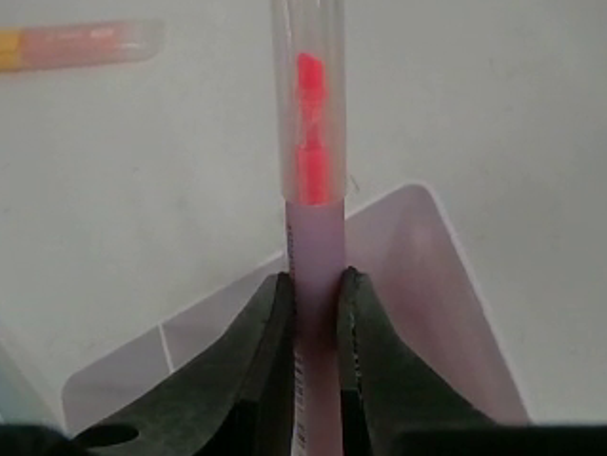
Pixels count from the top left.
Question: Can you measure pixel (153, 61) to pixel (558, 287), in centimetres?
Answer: 24.2 centimetres

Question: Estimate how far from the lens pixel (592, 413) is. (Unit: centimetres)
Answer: 31.3 centimetres

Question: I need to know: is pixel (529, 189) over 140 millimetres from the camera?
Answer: Yes

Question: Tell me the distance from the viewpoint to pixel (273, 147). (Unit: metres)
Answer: 0.382 metres

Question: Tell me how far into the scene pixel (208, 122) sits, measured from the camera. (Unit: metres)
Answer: 0.393 metres

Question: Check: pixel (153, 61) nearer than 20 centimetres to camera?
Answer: No

